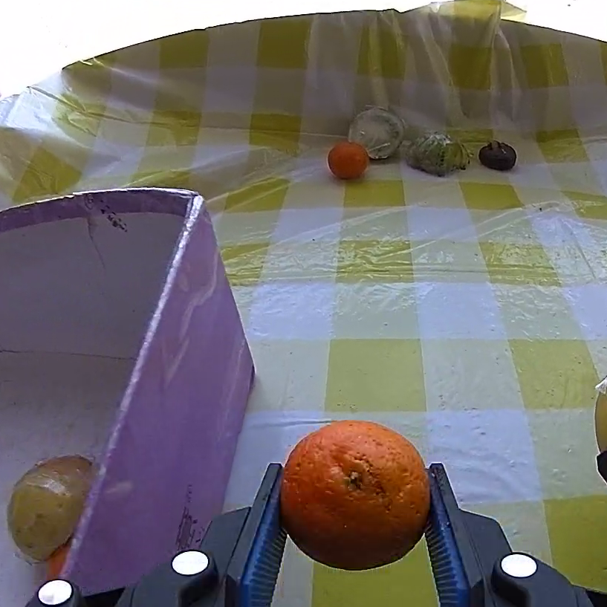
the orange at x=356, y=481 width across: 3.3 cm
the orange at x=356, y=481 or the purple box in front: the orange
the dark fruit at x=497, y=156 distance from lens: 44.5 cm
